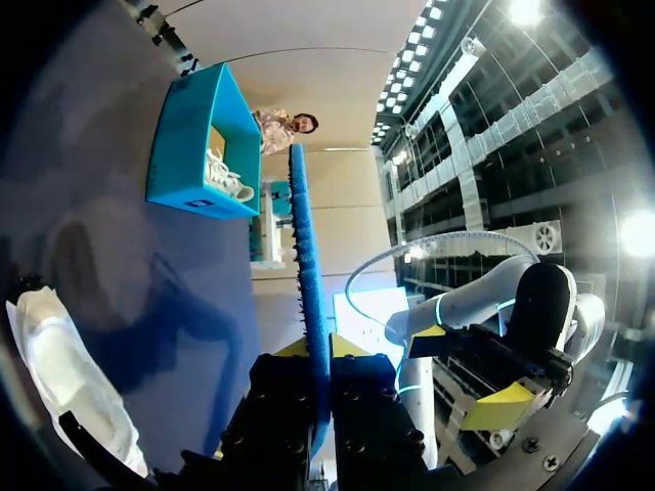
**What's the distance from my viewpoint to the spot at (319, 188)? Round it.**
2.55 metres

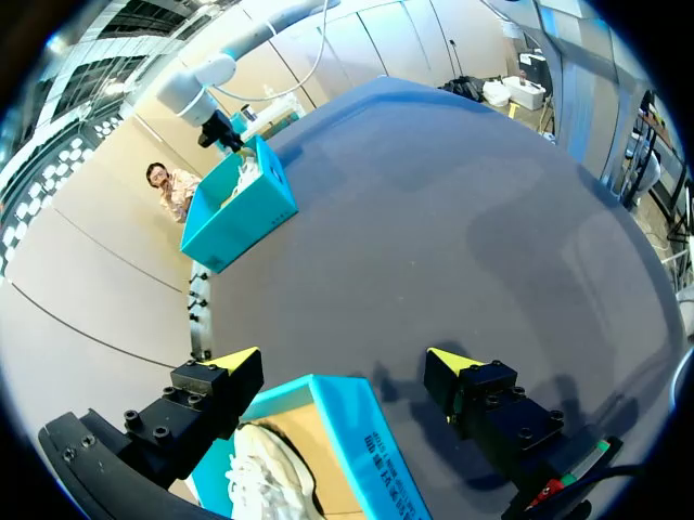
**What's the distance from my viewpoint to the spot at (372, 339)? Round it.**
0.33 metres

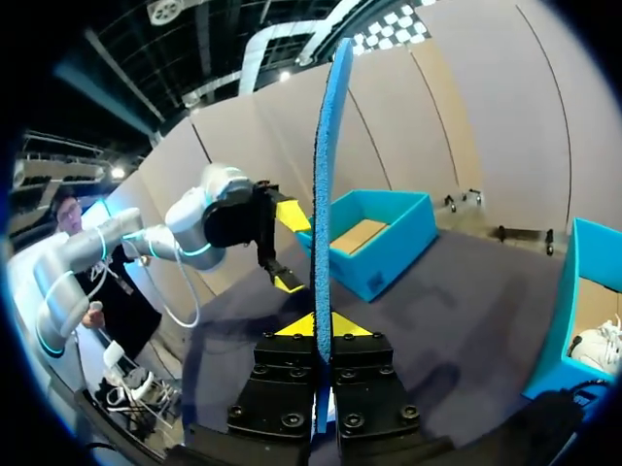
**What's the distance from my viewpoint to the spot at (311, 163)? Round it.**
1.80 metres

